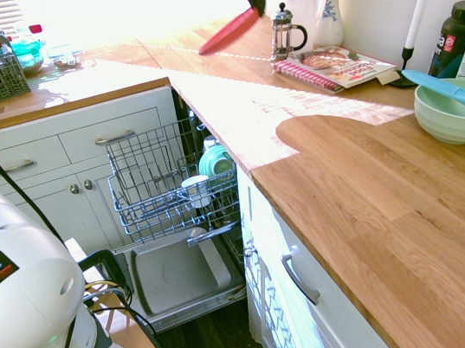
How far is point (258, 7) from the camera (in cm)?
69.4
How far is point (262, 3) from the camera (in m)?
0.698
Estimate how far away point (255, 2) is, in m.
0.686
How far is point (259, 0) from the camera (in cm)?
68.0
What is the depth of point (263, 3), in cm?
70.0
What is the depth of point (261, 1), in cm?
68.7
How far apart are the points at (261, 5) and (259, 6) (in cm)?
0.6
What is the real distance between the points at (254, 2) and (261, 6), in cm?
1.7
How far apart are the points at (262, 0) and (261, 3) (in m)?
0.007
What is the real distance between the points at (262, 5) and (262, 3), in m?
0.005
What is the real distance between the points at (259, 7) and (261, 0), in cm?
1.3
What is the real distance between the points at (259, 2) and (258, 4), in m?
0.007
